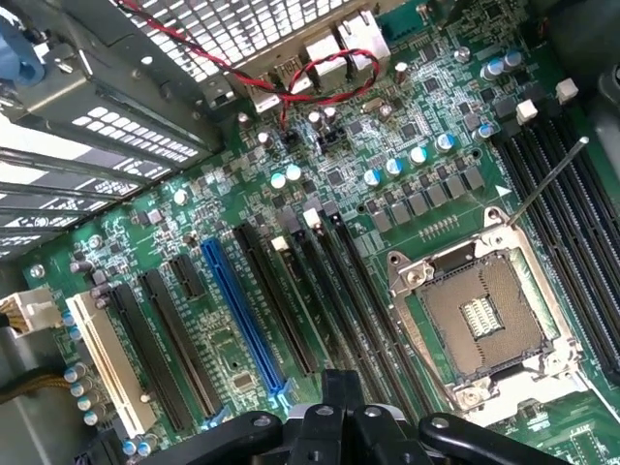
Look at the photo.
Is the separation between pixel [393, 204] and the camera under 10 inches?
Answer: Yes.
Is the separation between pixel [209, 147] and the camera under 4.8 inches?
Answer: No.
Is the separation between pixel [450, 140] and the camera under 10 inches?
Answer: Yes.
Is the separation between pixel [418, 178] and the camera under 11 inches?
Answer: Yes.
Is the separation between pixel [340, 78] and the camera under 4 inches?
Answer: No.
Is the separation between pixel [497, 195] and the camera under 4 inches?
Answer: No.
